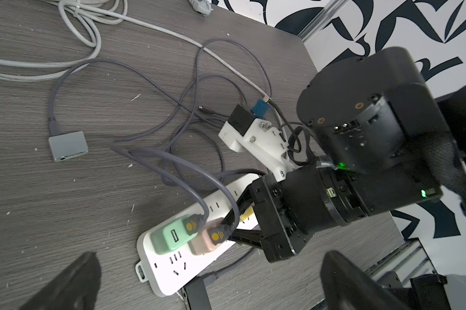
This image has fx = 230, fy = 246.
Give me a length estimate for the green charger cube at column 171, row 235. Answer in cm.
5.9
